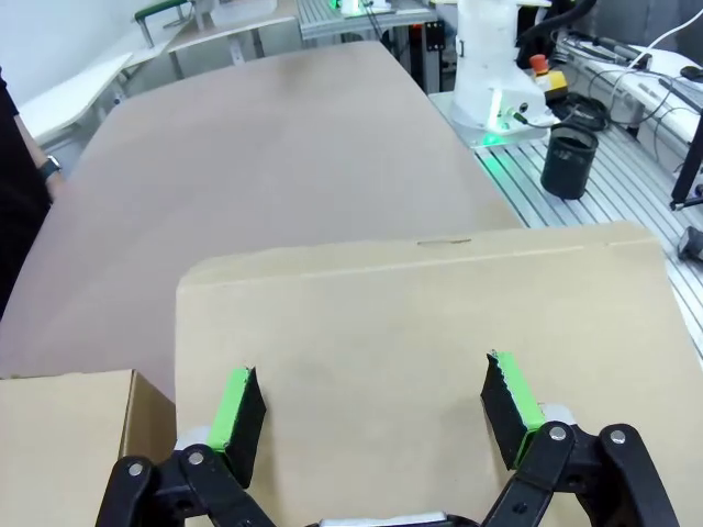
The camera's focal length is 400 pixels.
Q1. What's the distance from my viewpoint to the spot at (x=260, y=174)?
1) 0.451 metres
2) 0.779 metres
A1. 1) 0.451 metres

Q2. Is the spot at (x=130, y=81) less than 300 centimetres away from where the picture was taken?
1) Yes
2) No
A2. 1) Yes

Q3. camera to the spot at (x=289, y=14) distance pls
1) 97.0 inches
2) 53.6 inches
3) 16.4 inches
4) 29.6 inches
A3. 2) 53.6 inches

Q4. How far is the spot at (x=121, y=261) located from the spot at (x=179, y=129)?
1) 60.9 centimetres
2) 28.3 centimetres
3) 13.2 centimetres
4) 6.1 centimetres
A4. 2) 28.3 centimetres

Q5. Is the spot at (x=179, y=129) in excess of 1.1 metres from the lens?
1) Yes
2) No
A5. 2) No

